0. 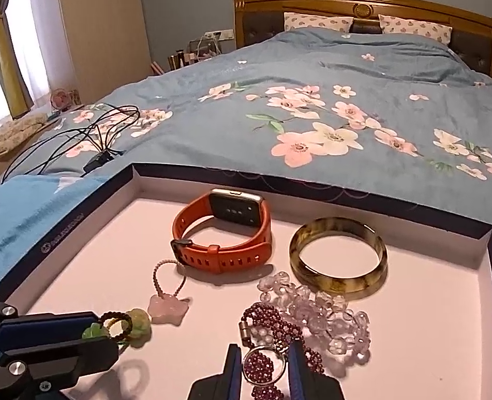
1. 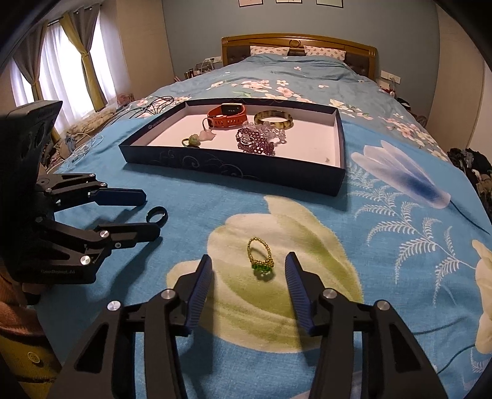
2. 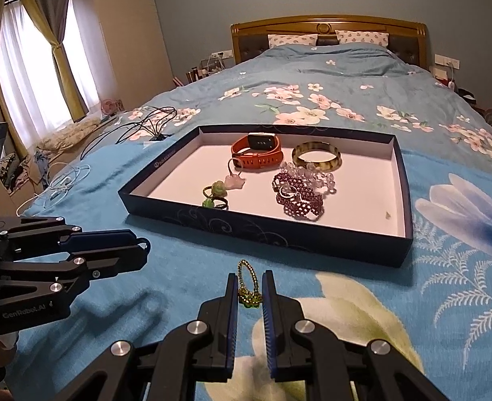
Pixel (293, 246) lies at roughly 19.3 cm from the camera.
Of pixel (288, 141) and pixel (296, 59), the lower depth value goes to pixel (288, 141).
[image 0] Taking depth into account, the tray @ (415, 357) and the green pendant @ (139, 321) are 14.8 cm apart.
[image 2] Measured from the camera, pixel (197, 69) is 231.8 cm away.
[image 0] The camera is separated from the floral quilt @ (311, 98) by 68.4 cm.
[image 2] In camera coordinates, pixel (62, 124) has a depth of 194.5 cm.
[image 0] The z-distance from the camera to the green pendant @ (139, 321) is 15.7 cm.
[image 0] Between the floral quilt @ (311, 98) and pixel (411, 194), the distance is 39.3 cm.
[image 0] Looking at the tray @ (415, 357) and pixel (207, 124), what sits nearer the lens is the tray @ (415, 357).
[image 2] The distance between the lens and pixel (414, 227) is 18.8 cm.
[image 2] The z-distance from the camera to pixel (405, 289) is 14.4 cm.
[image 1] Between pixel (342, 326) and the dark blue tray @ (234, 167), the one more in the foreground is pixel (342, 326).
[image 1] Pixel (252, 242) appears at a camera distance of 13.9 cm.
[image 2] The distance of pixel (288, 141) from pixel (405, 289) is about 24.7 cm.
